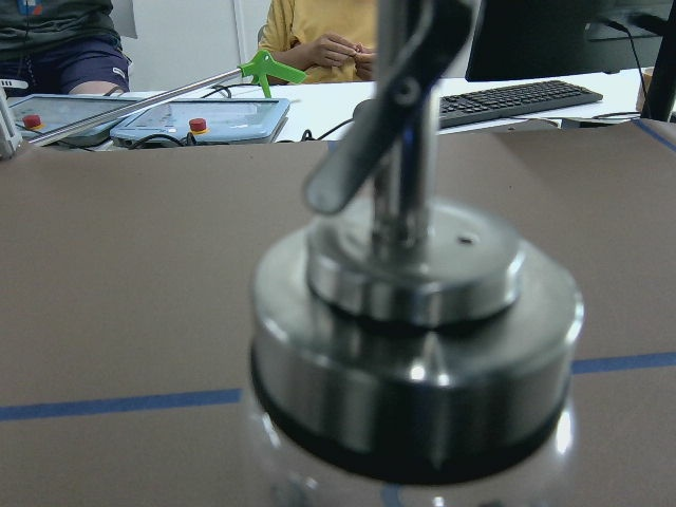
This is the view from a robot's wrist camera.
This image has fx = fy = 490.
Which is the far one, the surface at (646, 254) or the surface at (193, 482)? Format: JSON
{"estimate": "surface at (646, 254)"}

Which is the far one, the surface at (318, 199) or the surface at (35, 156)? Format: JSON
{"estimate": "surface at (35, 156)"}

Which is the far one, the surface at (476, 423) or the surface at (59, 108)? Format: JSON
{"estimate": "surface at (59, 108)"}

